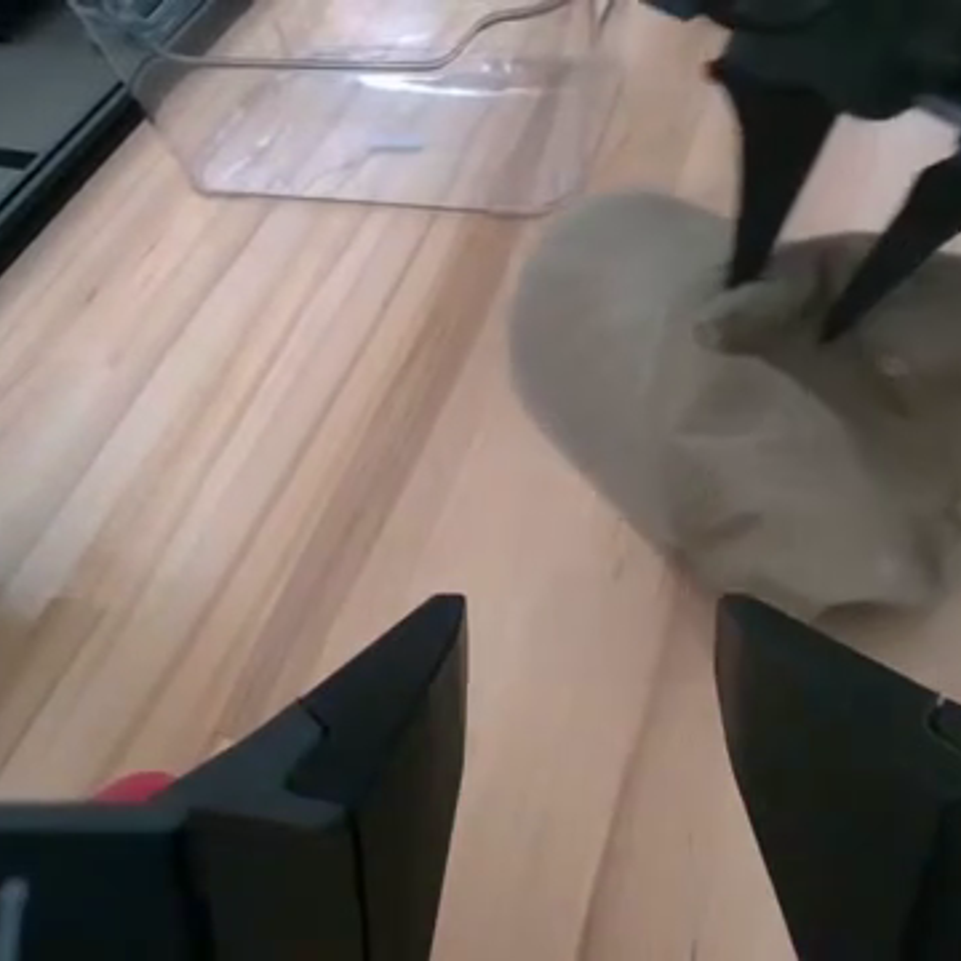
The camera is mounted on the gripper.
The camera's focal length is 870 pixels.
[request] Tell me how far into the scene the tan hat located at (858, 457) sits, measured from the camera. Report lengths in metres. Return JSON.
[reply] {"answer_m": 0.289}
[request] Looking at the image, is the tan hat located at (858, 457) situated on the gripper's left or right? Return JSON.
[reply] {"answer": "right"}
